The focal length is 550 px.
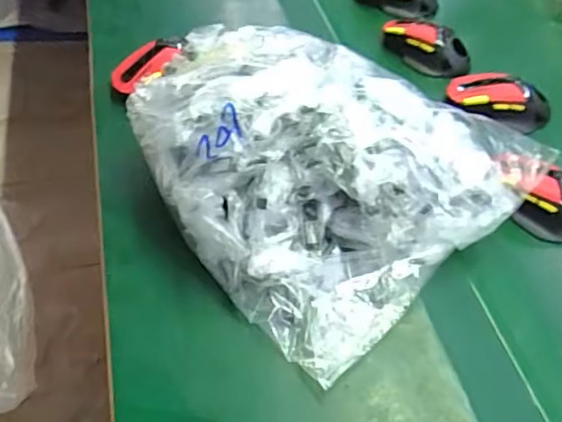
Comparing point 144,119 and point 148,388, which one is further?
point 144,119

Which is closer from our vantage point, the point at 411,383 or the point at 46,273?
the point at 411,383

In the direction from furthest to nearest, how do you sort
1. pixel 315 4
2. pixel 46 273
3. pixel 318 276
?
pixel 46 273 → pixel 315 4 → pixel 318 276

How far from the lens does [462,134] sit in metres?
0.47

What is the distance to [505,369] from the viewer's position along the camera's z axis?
416 millimetres

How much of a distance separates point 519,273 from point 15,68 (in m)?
1.58

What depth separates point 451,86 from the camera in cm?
61.5

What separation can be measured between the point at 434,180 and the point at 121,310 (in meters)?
0.27

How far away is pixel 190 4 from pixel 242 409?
0.53 m

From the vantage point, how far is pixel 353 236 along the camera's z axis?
45.9 cm

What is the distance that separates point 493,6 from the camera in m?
1.06

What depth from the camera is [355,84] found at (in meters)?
0.46

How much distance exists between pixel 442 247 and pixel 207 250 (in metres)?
0.19

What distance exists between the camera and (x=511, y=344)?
0.43 metres

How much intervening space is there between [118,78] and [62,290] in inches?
30.11

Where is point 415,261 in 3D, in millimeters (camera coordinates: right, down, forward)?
(111, 41, 448)

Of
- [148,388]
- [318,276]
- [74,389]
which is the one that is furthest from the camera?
[74,389]

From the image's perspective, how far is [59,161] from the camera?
1.51 metres

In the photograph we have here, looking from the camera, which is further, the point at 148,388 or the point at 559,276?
the point at 559,276

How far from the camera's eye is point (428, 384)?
15.98 inches

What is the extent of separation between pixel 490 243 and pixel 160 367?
0.30 meters

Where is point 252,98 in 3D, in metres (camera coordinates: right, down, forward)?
(-0.023, -0.090, 0.437)

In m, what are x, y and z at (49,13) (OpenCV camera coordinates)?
(-0.791, -0.675, 1.862)
